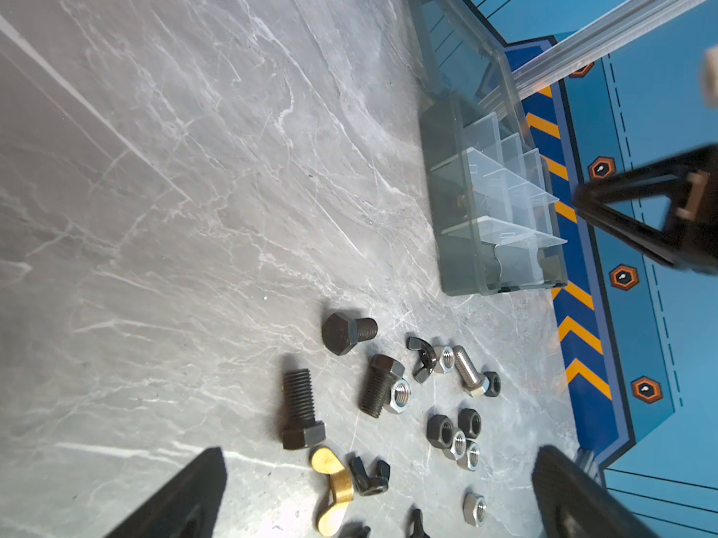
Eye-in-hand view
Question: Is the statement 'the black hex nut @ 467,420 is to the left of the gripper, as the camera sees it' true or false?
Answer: false

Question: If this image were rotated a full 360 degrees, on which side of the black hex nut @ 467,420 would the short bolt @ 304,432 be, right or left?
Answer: left

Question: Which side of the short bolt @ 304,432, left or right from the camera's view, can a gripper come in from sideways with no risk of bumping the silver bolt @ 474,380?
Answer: left

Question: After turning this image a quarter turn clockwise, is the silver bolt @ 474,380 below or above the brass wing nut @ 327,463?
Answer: below

